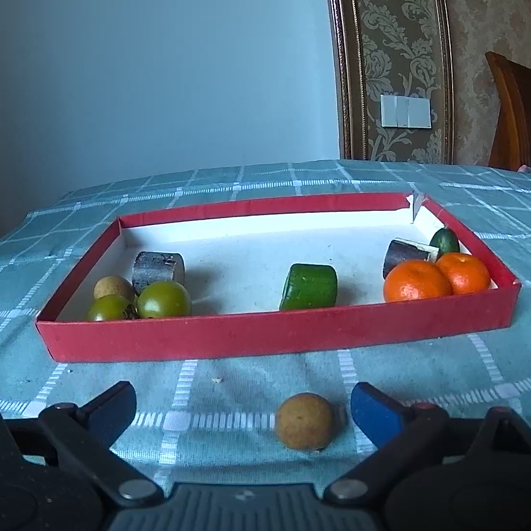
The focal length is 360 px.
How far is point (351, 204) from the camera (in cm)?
35.0
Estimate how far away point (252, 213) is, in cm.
35.4
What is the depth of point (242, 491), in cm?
6.0
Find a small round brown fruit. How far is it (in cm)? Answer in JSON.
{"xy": [303, 416], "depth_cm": 14.2}
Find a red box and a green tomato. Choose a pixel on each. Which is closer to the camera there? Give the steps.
Red box: at (293, 226), depth ≈ 35.5 cm
Green tomato: at (164, 298), depth ≈ 21.5 cm
Compare the depths: 21.5 < 35.5
Answer: green tomato
